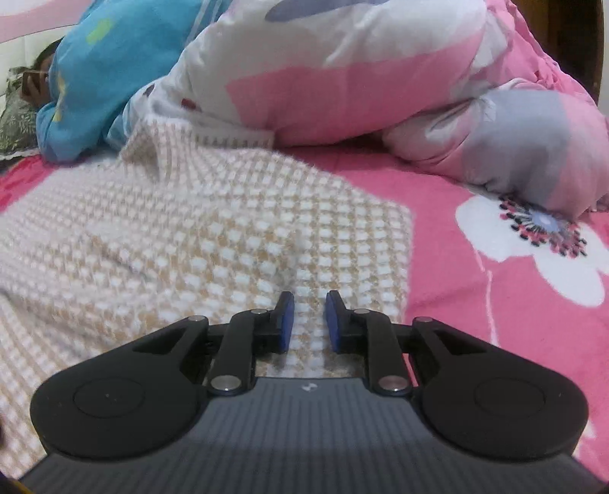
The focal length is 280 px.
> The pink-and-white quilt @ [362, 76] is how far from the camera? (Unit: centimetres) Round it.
24 centimetres
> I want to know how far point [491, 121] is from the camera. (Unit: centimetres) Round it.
26 centimetres
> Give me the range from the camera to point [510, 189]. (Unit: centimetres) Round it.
27 centimetres
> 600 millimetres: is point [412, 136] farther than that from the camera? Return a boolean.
False
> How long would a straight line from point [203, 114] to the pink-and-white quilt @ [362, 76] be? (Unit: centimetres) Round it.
16 centimetres
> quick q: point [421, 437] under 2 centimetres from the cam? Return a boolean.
False
